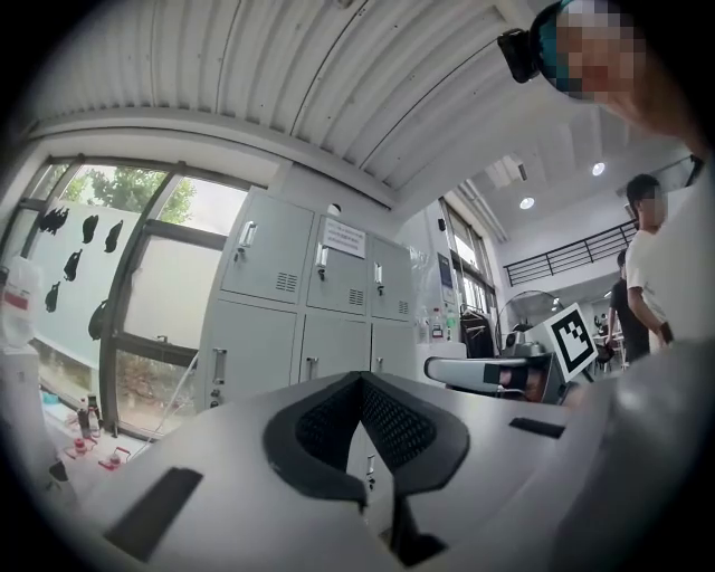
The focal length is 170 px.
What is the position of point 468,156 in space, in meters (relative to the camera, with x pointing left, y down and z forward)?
(-0.930, -1.097, 1.050)

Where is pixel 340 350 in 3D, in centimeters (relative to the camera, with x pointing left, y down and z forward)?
(6.5, 23.9, 62.3)

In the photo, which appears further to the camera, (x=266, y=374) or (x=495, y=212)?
(x=495, y=212)

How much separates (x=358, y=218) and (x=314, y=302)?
1.13 m

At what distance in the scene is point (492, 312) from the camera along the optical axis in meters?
3.85

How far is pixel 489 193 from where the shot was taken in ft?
12.39

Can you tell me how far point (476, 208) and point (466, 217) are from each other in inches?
16.32

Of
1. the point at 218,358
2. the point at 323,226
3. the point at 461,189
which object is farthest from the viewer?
the point at 461,189

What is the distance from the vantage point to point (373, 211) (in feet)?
5.40

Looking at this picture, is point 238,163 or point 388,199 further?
point 388,199

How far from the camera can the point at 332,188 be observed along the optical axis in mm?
1423

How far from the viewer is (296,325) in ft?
1.84

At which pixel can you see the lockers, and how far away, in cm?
[302,291], 60.1 cm

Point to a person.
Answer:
[638, 269]

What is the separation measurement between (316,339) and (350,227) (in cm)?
53.9

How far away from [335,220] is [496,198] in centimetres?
577.5

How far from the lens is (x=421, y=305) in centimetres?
101.4

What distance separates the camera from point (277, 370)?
1.600 ft

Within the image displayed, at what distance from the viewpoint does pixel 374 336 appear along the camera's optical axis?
723 mm
